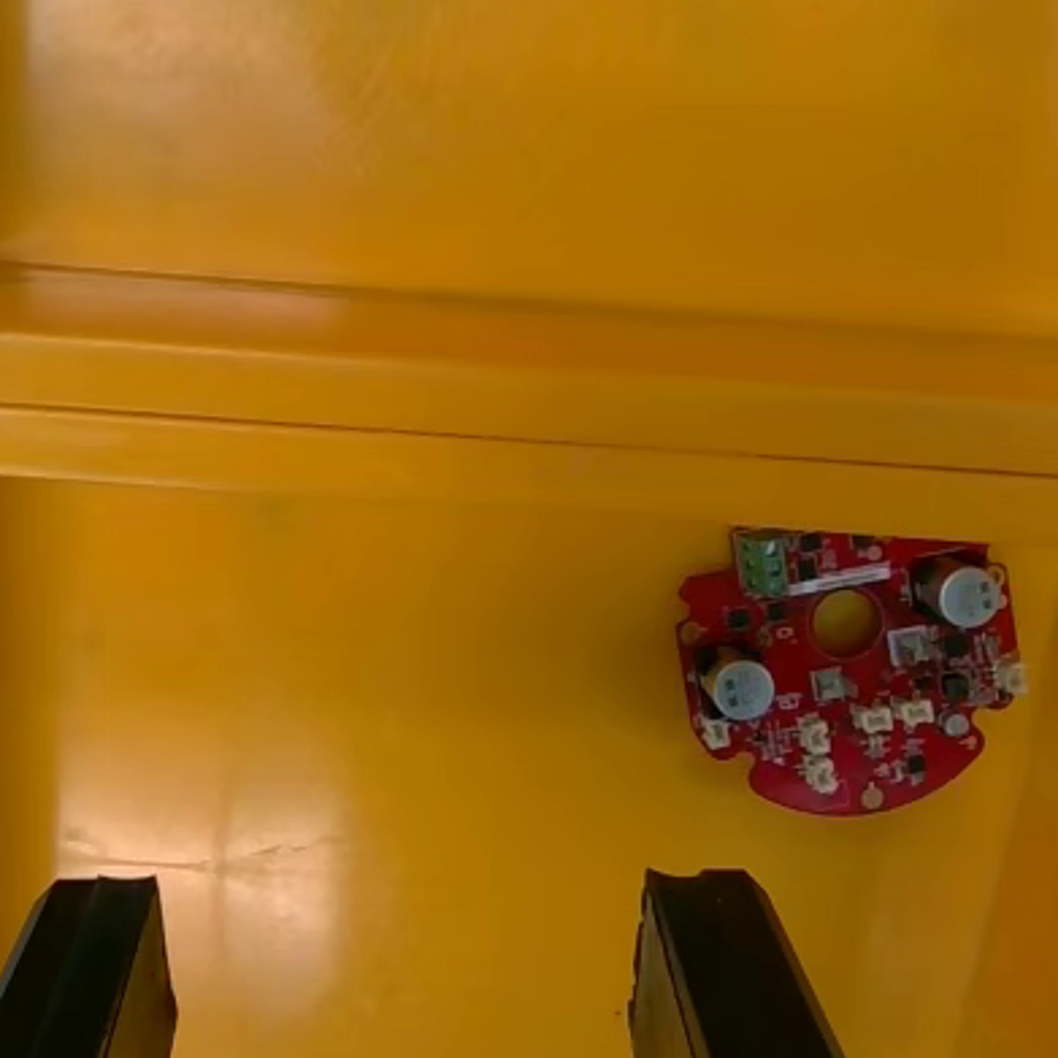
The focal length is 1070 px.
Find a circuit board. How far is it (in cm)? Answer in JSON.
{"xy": [829, 677], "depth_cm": 28.9}
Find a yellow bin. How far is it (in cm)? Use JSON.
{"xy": [401, 791], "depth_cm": 30.8}
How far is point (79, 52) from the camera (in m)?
0.260
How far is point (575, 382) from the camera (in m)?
0.214
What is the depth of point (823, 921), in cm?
31.9
